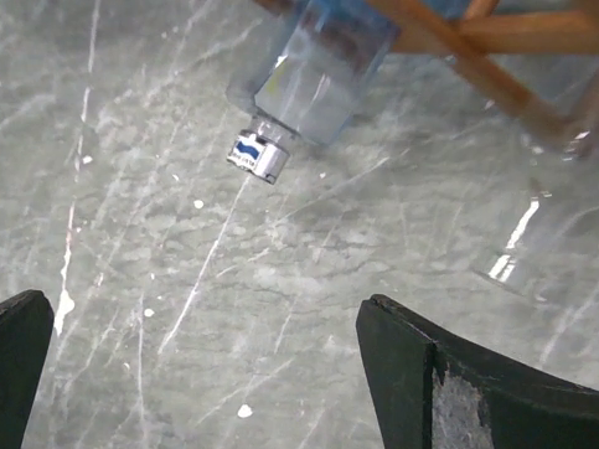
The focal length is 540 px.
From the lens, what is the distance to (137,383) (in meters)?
0.409

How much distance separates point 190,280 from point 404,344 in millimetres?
311

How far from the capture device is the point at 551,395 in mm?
82

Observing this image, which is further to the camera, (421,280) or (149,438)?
(149,438)

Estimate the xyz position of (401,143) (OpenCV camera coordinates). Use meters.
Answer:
(0.068, -0.056, 0.386)

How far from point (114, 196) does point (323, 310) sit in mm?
194

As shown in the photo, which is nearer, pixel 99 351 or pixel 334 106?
pixel 334 106

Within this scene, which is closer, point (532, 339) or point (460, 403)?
point (460, 403)

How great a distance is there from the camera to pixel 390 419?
125mm

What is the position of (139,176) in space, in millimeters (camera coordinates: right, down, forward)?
(-131, -39, 427)

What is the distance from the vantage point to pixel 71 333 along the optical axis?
426 mm

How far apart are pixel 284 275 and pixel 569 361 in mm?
186

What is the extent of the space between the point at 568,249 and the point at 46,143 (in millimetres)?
408

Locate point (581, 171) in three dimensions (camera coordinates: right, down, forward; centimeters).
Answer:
(17.1, -3.2, 35.8)

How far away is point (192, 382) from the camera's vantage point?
40.0 cm

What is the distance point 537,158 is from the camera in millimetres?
366

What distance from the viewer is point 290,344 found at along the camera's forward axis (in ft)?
1.270

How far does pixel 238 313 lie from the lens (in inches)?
15.65

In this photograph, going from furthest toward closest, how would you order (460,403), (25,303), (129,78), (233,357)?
1. (129,78)
2. (233,357)
3. (25,303)
4. (460,403)

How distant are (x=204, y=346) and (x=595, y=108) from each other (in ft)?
0.939

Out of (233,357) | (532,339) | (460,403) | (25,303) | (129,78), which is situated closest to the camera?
(460,403)

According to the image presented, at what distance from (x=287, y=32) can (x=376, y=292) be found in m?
0.180

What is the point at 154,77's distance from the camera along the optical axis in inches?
17.06
